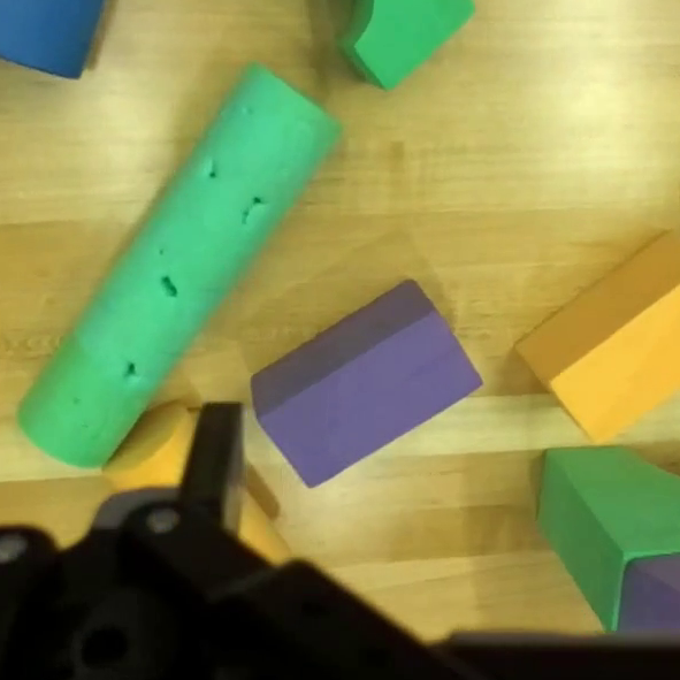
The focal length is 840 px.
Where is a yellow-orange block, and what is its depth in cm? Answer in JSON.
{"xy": [643, 335], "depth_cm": 30.1}
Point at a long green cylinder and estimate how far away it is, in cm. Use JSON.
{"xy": [184, 265], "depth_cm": 27.5}
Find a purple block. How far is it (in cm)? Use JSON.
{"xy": [367, 384], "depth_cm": 29.5}
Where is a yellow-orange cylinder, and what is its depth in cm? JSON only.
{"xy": [158, 444], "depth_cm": 30.3}
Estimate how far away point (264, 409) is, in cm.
30.0
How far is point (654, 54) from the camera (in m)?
0.305
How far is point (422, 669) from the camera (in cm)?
8.1
